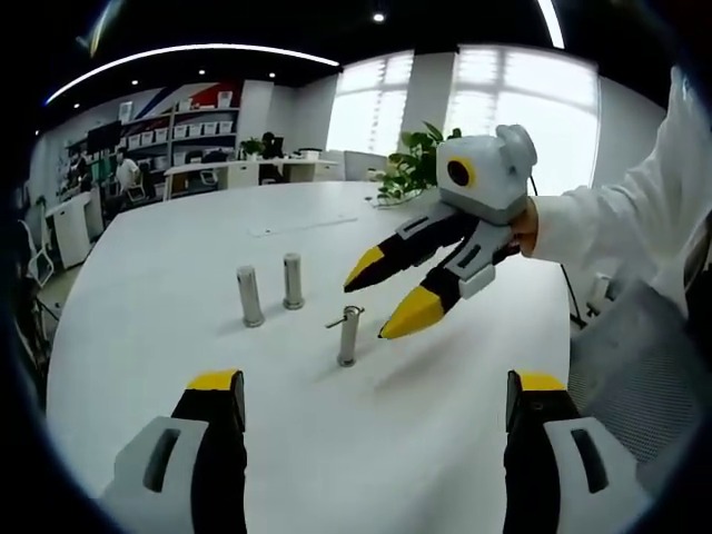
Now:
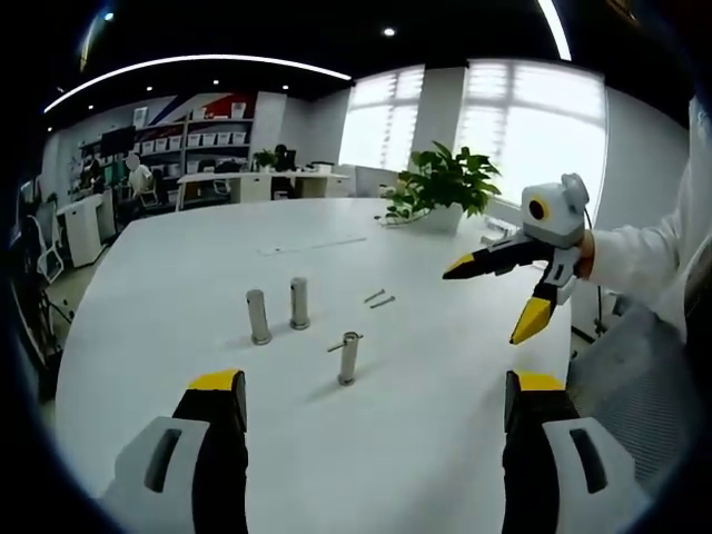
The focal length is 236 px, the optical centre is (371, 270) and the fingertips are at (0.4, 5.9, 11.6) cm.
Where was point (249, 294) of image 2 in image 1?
[238, 272]
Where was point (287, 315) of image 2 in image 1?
[280, 295]
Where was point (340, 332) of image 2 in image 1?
[340, 307]
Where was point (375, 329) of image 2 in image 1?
[374, 306]
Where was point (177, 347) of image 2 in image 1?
[168, 335]
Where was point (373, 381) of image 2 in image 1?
[375, 359]
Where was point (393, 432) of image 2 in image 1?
[400, 414]
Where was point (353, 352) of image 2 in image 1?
[353, 329]
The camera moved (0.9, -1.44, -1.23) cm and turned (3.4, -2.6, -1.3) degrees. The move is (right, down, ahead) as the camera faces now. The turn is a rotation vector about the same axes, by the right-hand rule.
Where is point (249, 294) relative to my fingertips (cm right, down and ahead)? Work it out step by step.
In image 1: (238, 272)
Lens distortion: too large to triangulate
Estimated depth ≈ 22.6 cm
Right of the camera ≈ -13.0 cm
Down from the camera ≈ 2.5 cm
Offset = (right, down, depth) - fingertips = (-13.0, 2.5, 22.6) - (0.4, 5.9, 11.6) = (-13.4, -3.4, 11.0) cm
Is that point where the fingertips would close? no
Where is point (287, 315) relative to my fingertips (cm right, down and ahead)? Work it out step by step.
In image 1: (280, 295)
Lens distortion: small
With the camera's turn undone = (280, 295) rotated by (-3.4, 2.6, 1.3) degrees = (291, 307)
Parallax in y = 307 - 315 = -8 px, too small to triangulate
Estimated depth ≈ 30.5 cm
Right of the camera ≈ -11.5 cm
Down from the camera ≈ 6.1 cm
Offset = (right, down, depth) - fingertips = (-11.5, 6.1, 30.5) - (0.4, 5.9, 11.6) = (-11.9, 0.2, 18.9) cm
Is that point where the fingertips would close? no
